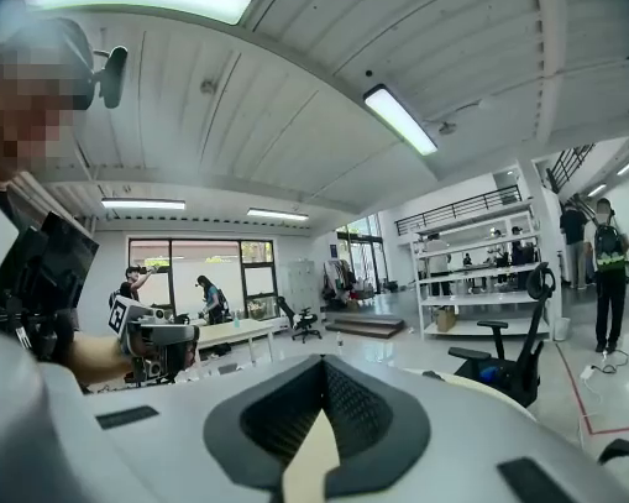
<question>I'm trying to tell which is farther from the camera, point column 174, row 292 or point column 325, row 125. Answer in a sentence.</question>
<answer>That would be point column 174, row 292.</answer>
<question>I'm trying to tell which is farther from the camera, point column 419, row 210 or point column 263, row 252. Answer in a sentence.</question>
<answer>That would be point column 419, row 210.</answer>
<question>I'm trying to tell which is farther from the camera, point column 271, row 307 or point column 158, row 237. Answer in a sentence.</question>
<answer>That would be point column 271, row 307.</answer>
